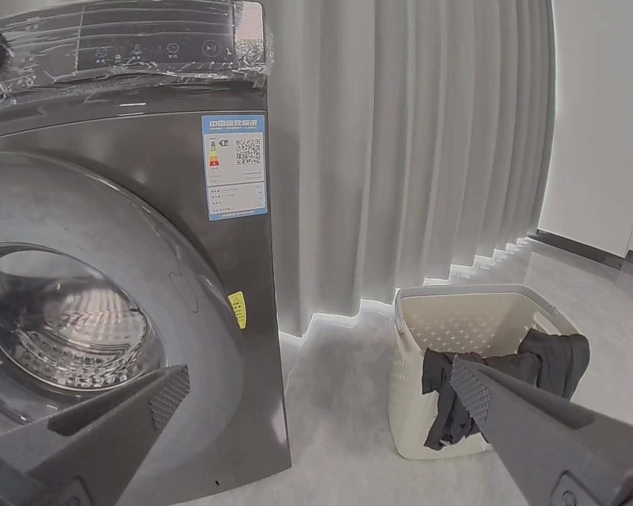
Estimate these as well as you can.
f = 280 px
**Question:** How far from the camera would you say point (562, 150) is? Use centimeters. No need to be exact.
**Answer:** 154 cm

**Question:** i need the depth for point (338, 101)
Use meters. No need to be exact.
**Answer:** 0.79 m

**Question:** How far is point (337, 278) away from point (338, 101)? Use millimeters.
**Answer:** 614 mm

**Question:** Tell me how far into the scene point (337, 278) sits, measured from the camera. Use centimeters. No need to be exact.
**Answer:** 104 cm

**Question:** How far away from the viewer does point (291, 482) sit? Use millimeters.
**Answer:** 536 mm

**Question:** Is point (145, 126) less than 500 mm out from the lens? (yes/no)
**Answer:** yes

